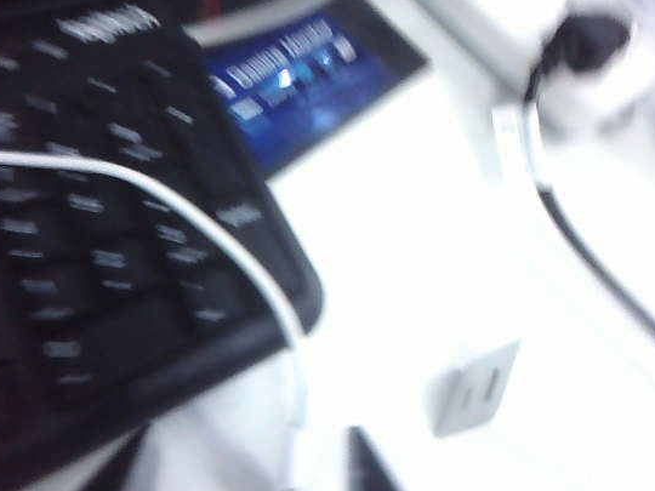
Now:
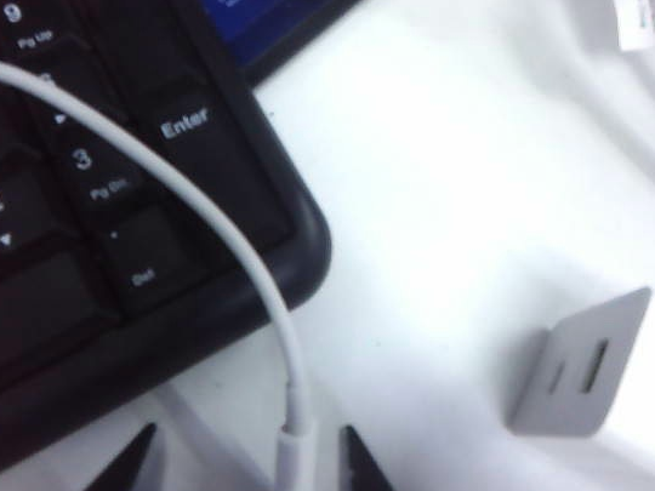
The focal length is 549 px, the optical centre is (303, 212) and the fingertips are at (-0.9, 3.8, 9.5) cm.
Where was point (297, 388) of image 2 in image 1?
[303, 395]
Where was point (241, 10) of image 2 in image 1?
[260, 139]
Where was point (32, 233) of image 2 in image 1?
[144, 283]
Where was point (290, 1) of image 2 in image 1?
[293, 136]
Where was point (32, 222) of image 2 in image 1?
[144, 275]
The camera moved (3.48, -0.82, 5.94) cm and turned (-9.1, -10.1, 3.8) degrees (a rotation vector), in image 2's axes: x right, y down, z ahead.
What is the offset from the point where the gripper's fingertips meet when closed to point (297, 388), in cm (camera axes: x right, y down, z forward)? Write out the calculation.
Same point in image 1: (303, 395)
Lens distortion: small
With the camera's turn undone = (303, 395) rotated by (9.1, 10.1, -3.8) degrees = (408, 301)
Disparity in x = 408 - 297 = 111 px
Pixels from centre = 408 - 303 = 105 px
Depth = (focal length * move right - pixels from centre * move ahead) / disparity = (549 * 3.48 - 105 * 5.94) / 111 = (1910.52 - 623.7) / 111 = 1286.82 / 111 = 11.6 cm
Right of the camera = (x - centre x) * depth / focal length = (297 - 303) * 11.6 / 549 = -0.1 cm
Down from the camera = (y - centre y) * depth / focal length = (388 - 212) * 11.6 / 549 = 3.7 cm
Offset = (right, down, depth) - fingertips = (-0.1, 3.7, 11.6) - (-0.9, 3.8, 9.5) = (0.8, -0.1, 2.1) cm
Between the fingers? no
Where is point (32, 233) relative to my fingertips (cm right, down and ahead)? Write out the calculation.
Same point in image 1: (144, 283)
Lens distortion: small
With the camera's turn undone = (144, 283) rotated by (9.1, 10.1, -3.8) degrees = (248, 201)
Disparity in x = 248 - 32 = 216 px
Pixels from centre = 248 - 303 = -55 px
Depth = (focal length * move right - pixels from centre * move ahead) / disparity = (549 * 3.48 - (-55) * 5.94) / 216 = (1910.52 - (-326.7)) / 216 = 2237.22 / 216 = 10.4 cm
Right of the camera = (x - centre x) * depth / focal length = (32 - 303) * 10.4 / 549 = -5.1 cm
Down from the camera = (y - centre y) * depth / focal length = (233 - 212) * 10.4 / 549 = 0.4 cm
Offset = (right, down, depth) - fingertips = (-5.1, 0.4, 10.4) - (-0.9, 3.8, 9.5) = (-4.2, -3.4, 0.9) cm
Between the fingers? no
